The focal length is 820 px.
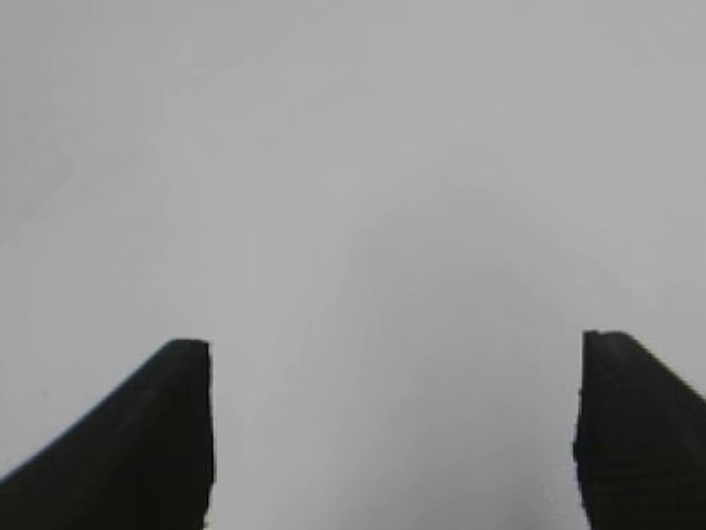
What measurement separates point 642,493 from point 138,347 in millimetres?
316

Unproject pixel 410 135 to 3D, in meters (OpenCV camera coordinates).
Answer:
(0.032, -0.071, 0.447)

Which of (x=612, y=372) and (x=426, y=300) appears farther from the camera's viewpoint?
(x=426, y=300)

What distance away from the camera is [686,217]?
412 mm

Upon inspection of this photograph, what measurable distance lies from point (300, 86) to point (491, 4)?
0.14 metres

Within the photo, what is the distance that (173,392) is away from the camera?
0.335 ft

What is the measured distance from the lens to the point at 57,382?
14.78 inches

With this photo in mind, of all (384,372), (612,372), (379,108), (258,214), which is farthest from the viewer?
(379,108)

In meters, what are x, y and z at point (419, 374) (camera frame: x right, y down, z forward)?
(0.030, 0.049, 0.371)

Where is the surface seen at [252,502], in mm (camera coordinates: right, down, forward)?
(-40, 96, 344)

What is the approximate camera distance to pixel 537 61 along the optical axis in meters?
0.48

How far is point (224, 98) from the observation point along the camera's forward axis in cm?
46.5

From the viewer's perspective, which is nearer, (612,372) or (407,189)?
(612,372)

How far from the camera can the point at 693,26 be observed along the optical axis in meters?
0.49

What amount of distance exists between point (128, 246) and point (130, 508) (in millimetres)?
336

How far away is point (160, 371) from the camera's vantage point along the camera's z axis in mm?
107

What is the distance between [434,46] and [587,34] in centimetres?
9.4

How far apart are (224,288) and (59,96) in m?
0.16

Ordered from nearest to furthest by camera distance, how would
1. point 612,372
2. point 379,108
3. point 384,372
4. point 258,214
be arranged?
point 612,372 < point 384,372 < point 258,214 < point 379,108

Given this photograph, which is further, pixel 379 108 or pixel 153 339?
pixel 379 108

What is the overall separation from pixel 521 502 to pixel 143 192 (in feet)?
0.79

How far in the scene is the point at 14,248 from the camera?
0.41 metres

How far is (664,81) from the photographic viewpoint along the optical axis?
46.4 centimetres
